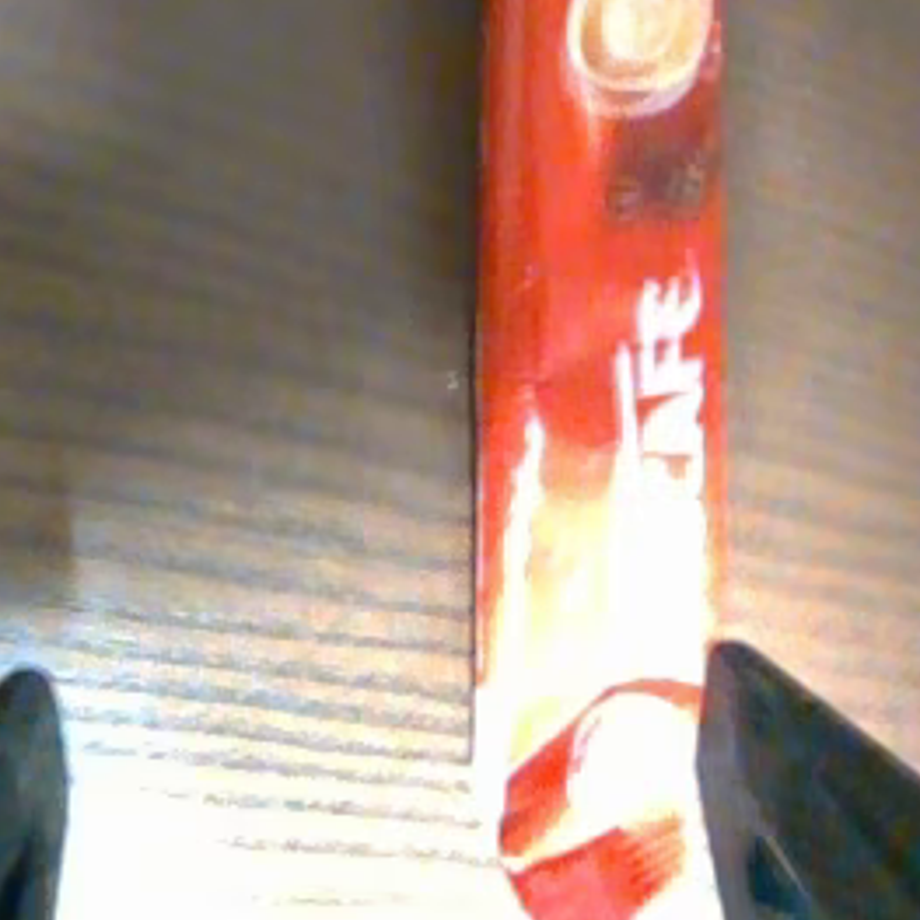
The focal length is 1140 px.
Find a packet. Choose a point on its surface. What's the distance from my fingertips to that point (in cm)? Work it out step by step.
Where the fingertips would meet: at (351, 758), depth ≈ 9.5 cm
Packet: at (599, 131), depth ≈ 10.6 cm
Forward = object depth - fingertip depth = 10.6 - 9.5 = 1.1 cm
Right of the fingertips ≈ 2.3 cm
Down from the fingertips ≈ -5.4 cm
Distance = √(forward² + right² + down²) = √(1.1² + 2.3² + (-5.4)²) = 6.0 cm
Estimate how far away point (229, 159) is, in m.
0.11
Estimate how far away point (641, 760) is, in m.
0.11
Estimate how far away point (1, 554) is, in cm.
10.8
